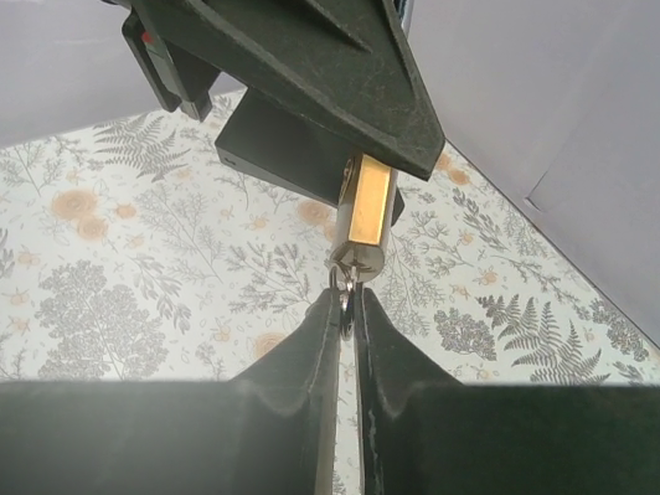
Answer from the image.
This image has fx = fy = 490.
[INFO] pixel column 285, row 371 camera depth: 8.5 cm
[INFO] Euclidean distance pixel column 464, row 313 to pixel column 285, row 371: 46.8 cm
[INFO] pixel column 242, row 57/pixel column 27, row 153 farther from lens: pixel column 27, row 153
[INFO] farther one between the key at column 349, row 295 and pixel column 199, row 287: pixel column 199, row 287
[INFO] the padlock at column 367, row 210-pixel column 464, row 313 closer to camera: the padlock at column 367, row 210
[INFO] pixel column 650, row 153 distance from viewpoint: 48.0 cm
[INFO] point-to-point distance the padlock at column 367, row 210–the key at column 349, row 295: 2.6 cm
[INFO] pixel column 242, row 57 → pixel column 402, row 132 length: 4.4 cm
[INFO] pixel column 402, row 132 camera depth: 12.5 cm
